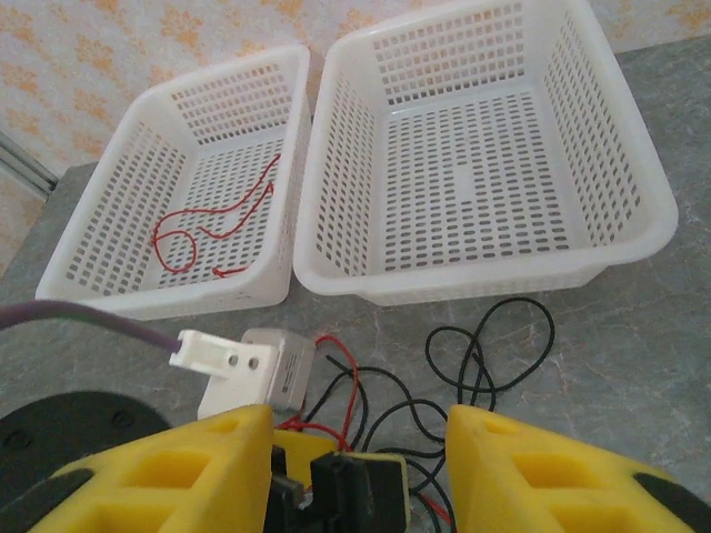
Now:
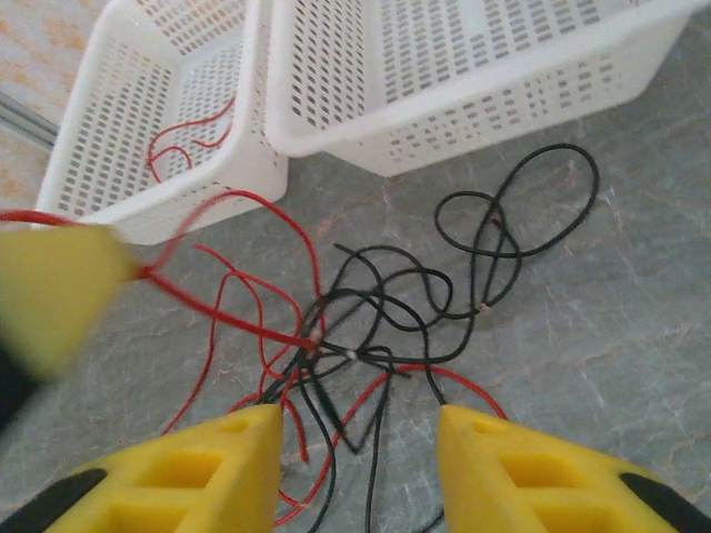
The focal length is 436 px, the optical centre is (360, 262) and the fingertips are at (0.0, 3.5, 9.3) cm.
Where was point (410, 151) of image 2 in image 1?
[406, 298]
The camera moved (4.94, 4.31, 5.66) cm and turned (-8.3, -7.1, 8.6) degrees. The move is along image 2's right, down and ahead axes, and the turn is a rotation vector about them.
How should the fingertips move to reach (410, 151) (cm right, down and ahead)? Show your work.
In image 1: (406, 298)
Lens distortion: small
Corrected for the turn = (406, 298) rotated by (8.3, 7.1, -8.6) degrees = (462, 223)
Shift in y = 223 − 151 = 72 px
Pixels from centre = 223 − 262 = -39 px
Depth = (focal length × move down − pixels from centre × move ahead) / shift = (436 × 4.31 − (-39) × 5.66) / 72 = (1879.16 − (-220.74)) / 72 = 2099.9 / 72 = 29.2 cm
Right of the camera = (x − centre x) × depth / focal length = (410 − 360) × 29.2 / 436 = 3.3 cm
Down from the camera = (y − centre y) × depth / focal length = (151 − 262) × 29.2 / 436 = -7.4 cm
Offset = (right, down, depth) − fingertips = (3.3, -7.4, 29.2) − (0.0, 3.5, 9.3) = (3.3, -10.9, 19.9) cm
Between the fingers? no
